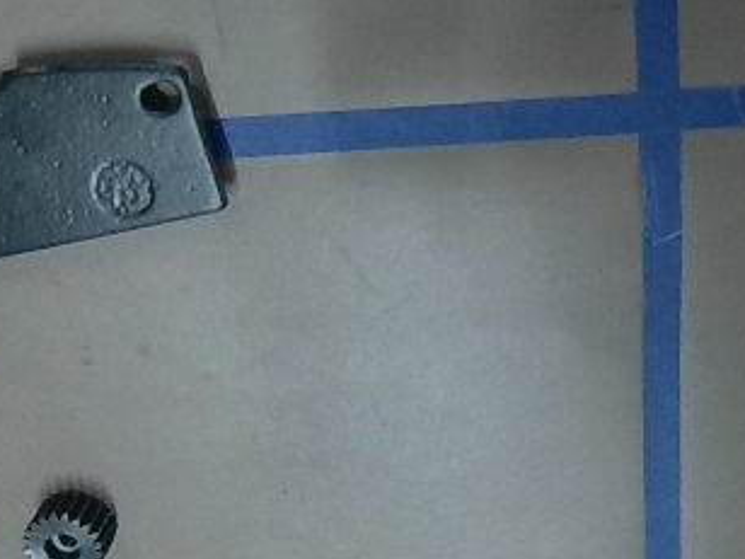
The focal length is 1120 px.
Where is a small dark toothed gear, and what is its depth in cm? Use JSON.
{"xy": [66, 540], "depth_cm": 30.4}
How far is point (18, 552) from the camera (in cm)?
31.1
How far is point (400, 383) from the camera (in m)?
0.292
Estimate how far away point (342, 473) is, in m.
0.302
